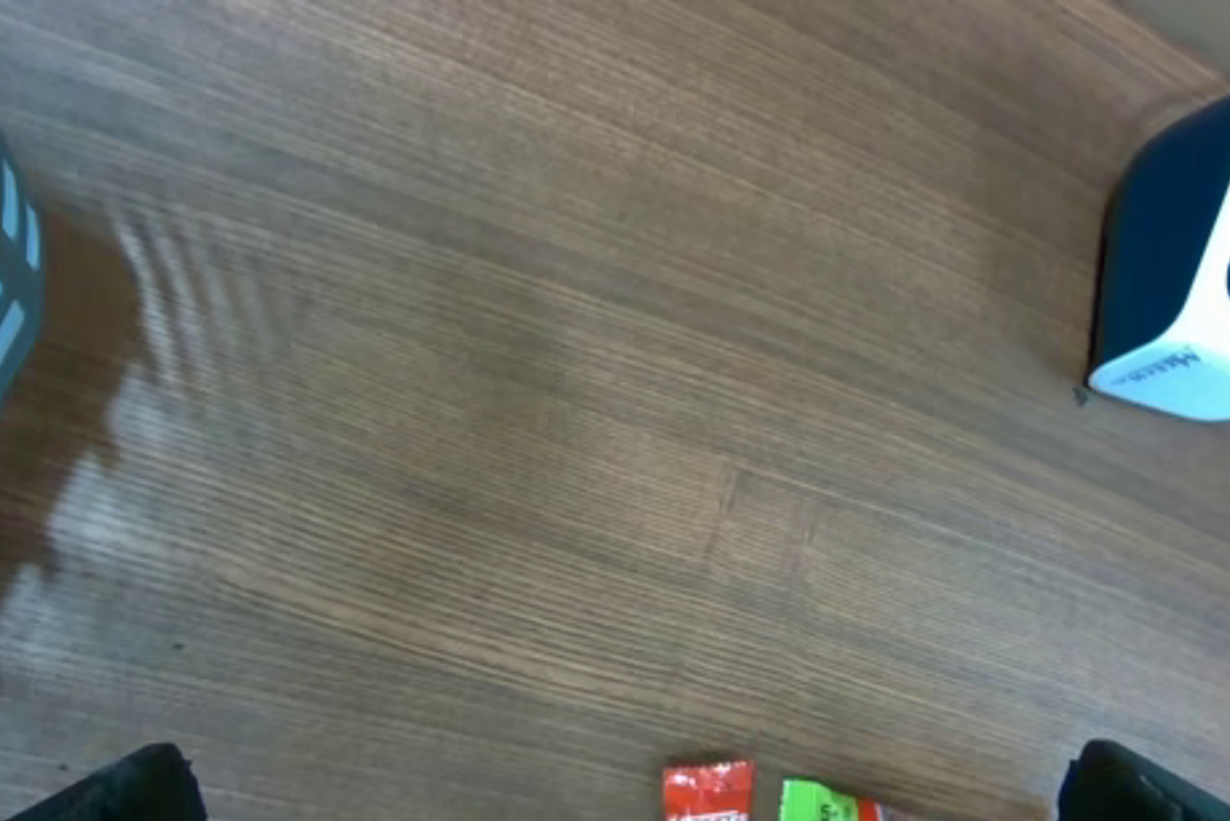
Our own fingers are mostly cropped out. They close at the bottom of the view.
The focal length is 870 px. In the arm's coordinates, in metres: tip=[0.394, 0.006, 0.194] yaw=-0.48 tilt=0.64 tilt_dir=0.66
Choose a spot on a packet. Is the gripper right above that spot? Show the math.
Packet: at (707, 790)
Spot straight below the gripper: (446, 651)
Offset right in the picture: about 0.095 m
Offset up in the picture: about -0.050 m
Picture right, in the arm's axes = (cos(yaw), sin(yaw)) = (cos(-0.48), sin(-0.48)) = (0.887, -0.462)
Picture up, in the arm's axes = (-sin(yaw), cos(yaw)) = (0.462, 0.887)
Move = offset right * picture right + offset up * picture up = 0.095 * (0.887, -0.462) + (-0.050) * (0.462, 0.887) = (0.061, -0.088) m
Goal = tip + move = (0.394, 0.006) + (0.061, -0.088) = (0.455, -0.082) m
Distance to move = sqrt(0.061^2 + (-0.088)^2) = 0.107 m
Lined up (within 0.02 m)? 0.107 >= 0.02, so no
